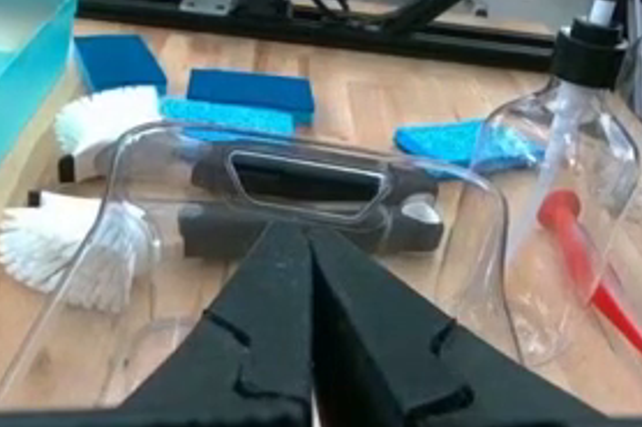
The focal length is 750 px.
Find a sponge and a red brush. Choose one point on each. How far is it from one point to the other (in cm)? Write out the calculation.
Sponge: pixel (118, 65), depth ≈ 64.2 cm
Red brush: pixel (560, 204), depth ≈ 35.5 cm
Offset across the image ≈ 27.4 cm
Depth offset = 64.2 - 35.5 = 28.7 cm
Straight-line distance = sqrt(offset across the image^2 + depth offset^2) = sqrt(27.4^2 + 28.7^2) = 39.7 cm
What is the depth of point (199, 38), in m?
0.75
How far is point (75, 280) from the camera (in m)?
0.42
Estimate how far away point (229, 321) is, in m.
0.07
